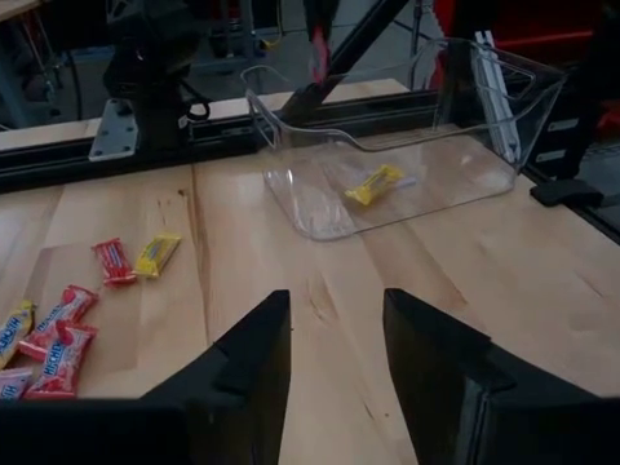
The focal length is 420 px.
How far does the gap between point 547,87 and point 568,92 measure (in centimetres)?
24.5

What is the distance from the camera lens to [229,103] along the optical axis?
0.610 m

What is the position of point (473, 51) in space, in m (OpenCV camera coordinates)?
(0.180, -0.200, 0.468)

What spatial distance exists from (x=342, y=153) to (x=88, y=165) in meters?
0.295

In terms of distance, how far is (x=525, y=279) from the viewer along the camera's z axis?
1.044 ft

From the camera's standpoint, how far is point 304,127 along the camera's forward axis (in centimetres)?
49.3

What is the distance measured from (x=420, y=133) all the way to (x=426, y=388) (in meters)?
0.478

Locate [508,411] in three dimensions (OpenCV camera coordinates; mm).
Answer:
(25, 23, 54)

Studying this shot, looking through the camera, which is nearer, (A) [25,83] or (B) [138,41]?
(B) [138,41]

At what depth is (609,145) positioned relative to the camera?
1759mm

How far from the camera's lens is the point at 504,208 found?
39.2cm

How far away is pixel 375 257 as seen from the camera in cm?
34.2

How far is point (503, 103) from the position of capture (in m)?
0.459

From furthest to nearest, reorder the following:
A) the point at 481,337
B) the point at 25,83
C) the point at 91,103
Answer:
the point at 91,103 → the point at 25,83 → the point at 481,337

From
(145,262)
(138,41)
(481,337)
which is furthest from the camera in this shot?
(138,41)

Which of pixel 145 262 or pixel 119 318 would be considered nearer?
pixel 119 318

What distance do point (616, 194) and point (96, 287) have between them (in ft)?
7.263

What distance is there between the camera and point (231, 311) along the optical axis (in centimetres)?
29.9

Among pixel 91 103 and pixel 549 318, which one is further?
pixel 91 103

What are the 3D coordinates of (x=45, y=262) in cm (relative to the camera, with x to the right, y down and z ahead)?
(-22.7, 2.6, 34.7)

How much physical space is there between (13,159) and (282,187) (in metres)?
0.322

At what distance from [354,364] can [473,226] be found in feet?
0.596

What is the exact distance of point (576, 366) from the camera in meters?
0.259
